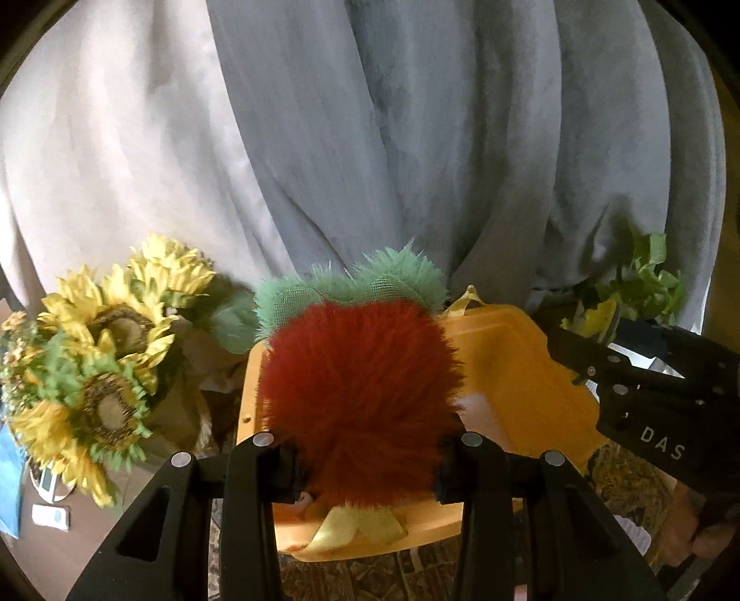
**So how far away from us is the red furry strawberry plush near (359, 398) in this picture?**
7.7 cm

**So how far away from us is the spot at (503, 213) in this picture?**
24.1 cm

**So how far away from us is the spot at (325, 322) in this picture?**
9.1 cm

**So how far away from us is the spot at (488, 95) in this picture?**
20.5 cm

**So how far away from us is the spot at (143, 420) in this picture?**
12.3 cm

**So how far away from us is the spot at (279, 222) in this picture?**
33.4 cm

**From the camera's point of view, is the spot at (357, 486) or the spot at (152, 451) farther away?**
The spot at (152, 451)

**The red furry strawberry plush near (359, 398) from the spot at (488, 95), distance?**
30.2 cm

